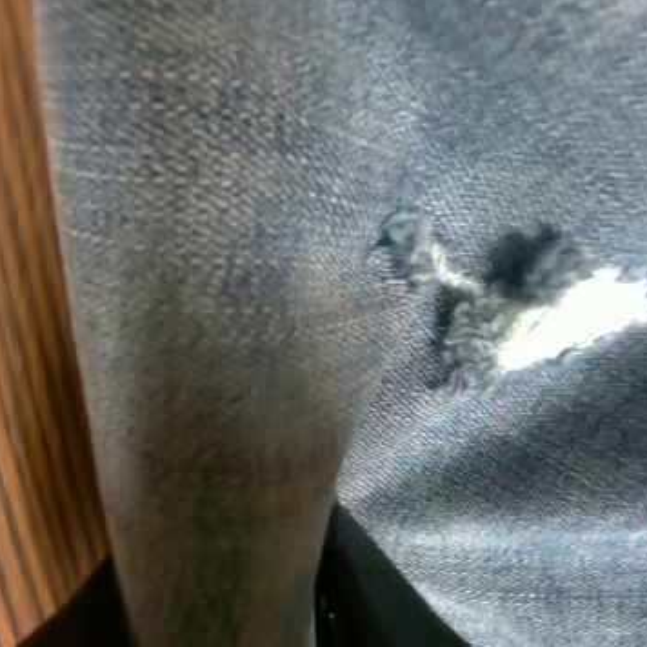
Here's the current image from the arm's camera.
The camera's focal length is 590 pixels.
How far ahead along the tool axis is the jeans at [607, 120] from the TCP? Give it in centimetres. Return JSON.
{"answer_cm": 3.1}
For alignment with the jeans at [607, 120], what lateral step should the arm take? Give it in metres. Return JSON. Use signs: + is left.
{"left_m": -0.060}
